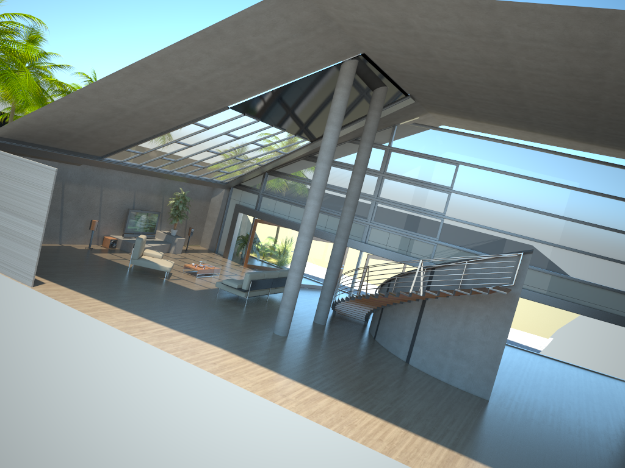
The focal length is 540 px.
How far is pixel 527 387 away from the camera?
14.4 m

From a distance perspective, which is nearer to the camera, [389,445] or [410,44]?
[389,445]

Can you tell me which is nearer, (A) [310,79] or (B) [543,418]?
(B) [543,418]

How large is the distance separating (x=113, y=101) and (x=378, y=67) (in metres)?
6.45

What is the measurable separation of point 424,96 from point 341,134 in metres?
3.46

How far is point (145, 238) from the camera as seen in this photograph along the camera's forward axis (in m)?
16.5

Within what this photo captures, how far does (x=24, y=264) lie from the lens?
12.4 metres

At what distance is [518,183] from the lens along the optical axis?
17.4m

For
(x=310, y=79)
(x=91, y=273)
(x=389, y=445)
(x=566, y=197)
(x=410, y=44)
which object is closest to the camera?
(x=389, y=445)

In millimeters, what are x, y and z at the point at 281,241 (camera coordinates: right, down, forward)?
(-1252, 310, 21993)

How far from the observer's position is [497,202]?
690 inches

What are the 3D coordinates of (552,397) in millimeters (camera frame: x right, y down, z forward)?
(6261, 4272, 14109)

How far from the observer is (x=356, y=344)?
566 inches

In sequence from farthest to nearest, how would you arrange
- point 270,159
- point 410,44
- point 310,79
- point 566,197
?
point 270,159
point 566,197
point 310,79
point 410,44

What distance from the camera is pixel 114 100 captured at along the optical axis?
12.5m

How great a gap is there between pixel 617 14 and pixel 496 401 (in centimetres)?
866

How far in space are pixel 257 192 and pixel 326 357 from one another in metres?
10.5

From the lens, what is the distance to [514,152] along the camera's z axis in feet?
57.2

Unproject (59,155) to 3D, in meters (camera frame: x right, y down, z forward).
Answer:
(-7.01, -2.17, 15.00)

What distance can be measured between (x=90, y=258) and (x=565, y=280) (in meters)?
14.7

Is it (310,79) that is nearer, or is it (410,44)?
(410,44)

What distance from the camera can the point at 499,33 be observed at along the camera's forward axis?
9.28 metres

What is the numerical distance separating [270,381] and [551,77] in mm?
8264
